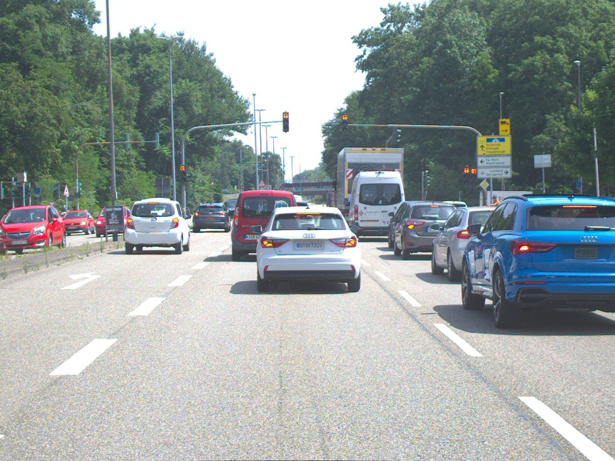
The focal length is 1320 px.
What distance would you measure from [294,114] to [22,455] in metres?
68.3

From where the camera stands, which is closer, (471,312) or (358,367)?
(358,367)

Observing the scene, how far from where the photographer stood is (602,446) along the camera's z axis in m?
8.36

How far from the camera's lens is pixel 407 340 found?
1456 centimetres

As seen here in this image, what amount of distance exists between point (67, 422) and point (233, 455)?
5.46 ft

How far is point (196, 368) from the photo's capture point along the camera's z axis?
476 inches

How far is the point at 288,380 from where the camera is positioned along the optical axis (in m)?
11.2

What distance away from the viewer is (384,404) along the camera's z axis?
10017 mm

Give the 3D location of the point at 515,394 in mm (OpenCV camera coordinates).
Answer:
(1668, 1306, 10612)

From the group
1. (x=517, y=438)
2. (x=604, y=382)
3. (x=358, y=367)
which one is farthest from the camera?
(x=358, y=367)

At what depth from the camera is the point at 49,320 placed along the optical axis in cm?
1669

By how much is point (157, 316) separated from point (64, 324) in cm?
165

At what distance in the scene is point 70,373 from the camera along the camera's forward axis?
1168 cm

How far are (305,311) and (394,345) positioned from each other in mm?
4306

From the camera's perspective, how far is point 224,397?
10.3 metres

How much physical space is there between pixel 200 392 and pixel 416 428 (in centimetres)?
226

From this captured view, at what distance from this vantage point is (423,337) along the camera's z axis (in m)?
15.0

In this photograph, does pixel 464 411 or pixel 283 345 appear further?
pixel 283 345

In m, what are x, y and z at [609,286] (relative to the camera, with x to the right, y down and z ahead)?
(3.35, 0.62, 14.72)

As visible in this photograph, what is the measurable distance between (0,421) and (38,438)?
0.75 m

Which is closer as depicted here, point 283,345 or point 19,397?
point 19,397

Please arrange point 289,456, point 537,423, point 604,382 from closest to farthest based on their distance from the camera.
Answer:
1. point 289,456
2. point 537,423
3. point 604,382

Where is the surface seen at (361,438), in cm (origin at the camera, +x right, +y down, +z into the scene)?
(35, 134, 857)
